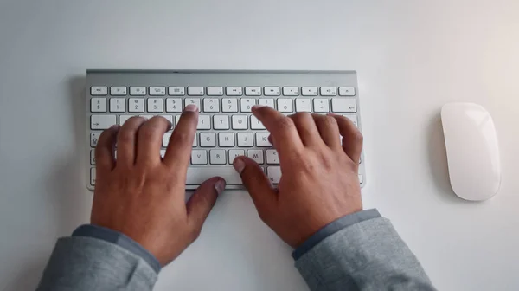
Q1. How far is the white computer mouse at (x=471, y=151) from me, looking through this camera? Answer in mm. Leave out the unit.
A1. 636

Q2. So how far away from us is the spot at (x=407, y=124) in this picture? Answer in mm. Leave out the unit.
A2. 657

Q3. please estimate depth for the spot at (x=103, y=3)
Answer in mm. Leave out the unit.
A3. 650

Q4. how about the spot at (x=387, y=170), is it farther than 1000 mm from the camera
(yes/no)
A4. no

